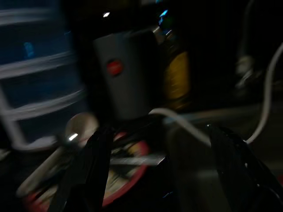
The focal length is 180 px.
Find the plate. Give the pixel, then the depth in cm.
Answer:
[121, 178], 29.0 cm

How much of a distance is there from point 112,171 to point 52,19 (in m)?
0.37

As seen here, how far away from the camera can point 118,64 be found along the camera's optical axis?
47.0cm

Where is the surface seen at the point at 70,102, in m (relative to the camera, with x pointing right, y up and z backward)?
(-0.185, 0.008, -0.459)

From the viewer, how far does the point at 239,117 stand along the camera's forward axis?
52.2cm

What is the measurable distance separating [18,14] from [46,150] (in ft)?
1.02

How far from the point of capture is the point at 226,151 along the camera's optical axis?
8.6cm

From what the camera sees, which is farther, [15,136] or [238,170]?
[15,136]

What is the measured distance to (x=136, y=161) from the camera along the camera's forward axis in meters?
0.32

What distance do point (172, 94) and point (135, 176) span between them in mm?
339

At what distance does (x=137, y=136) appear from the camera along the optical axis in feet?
1.31

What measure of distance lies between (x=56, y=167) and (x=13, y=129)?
209mm

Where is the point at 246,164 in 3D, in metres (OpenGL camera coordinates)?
(0.041, -0.024, -0.071)

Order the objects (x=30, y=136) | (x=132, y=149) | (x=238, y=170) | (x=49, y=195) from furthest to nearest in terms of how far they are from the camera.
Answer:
(x=30, y=136), (x=132, y=149), (x=49, y=195), (x=238, y=170)

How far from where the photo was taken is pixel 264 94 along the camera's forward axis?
502 mm

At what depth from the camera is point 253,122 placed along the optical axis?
52.2 cm

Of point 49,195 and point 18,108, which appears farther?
point 18,108

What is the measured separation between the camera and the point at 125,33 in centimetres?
45.1
